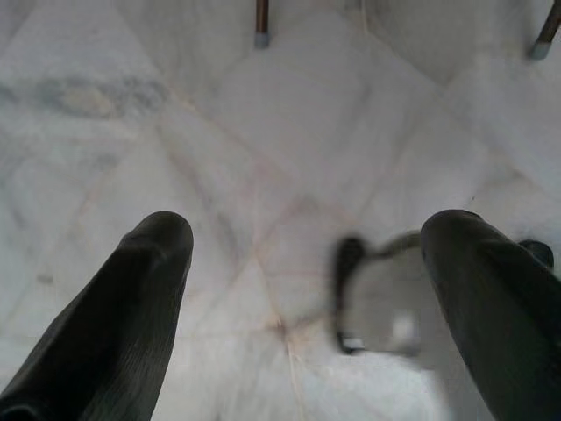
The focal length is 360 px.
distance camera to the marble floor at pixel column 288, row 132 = 0.596 m
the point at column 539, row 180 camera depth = 0.566 m
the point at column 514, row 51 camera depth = 0.566 m
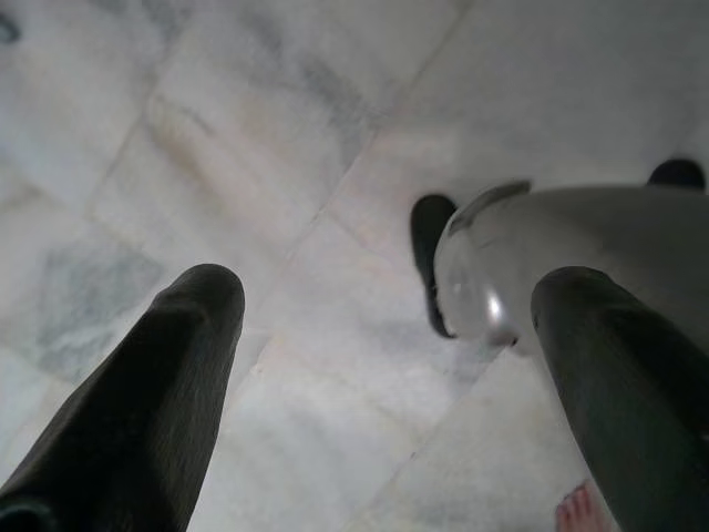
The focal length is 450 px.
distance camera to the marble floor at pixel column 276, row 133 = 0.560 m
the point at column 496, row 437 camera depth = 0.616 m
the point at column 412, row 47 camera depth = 0.532 m
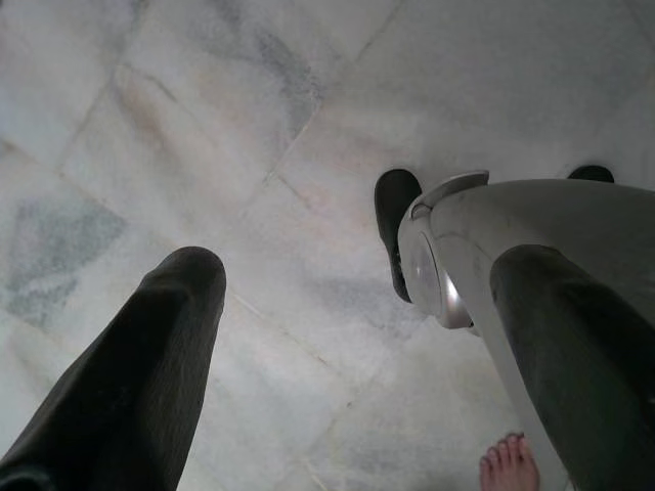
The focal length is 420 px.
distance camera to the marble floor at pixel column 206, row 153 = 0.577 m
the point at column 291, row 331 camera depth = 0.615 m
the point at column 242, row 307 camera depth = 0.613 m
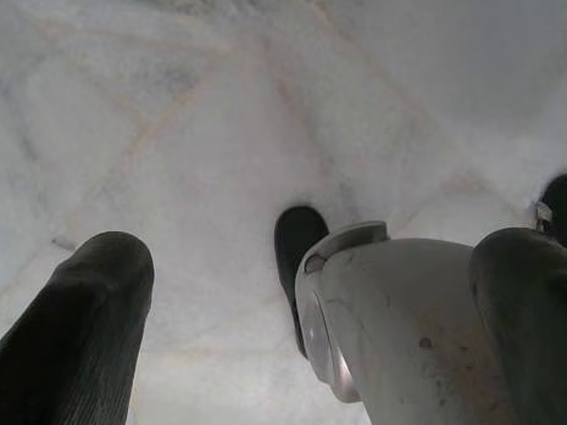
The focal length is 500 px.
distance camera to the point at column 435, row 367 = 0.129 m
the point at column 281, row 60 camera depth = 0.568 m
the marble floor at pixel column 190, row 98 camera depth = 0.571 m
